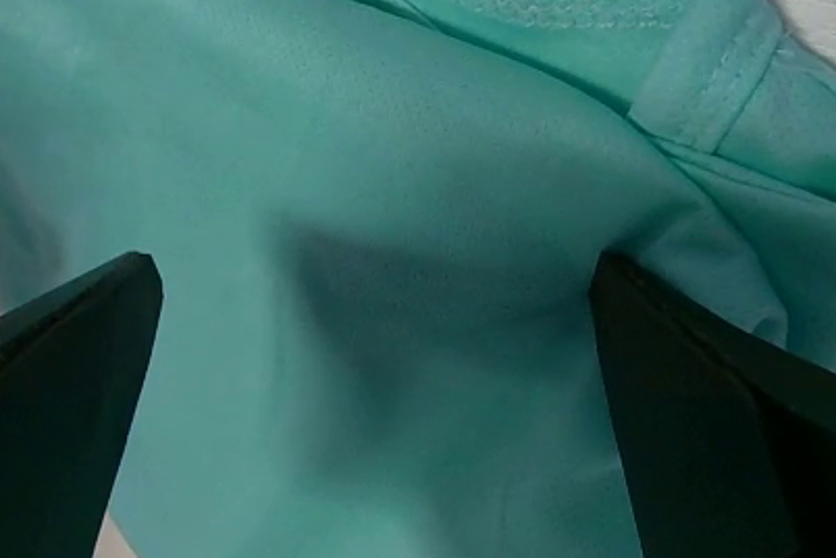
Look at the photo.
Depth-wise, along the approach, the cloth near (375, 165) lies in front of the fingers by 1.8cm.
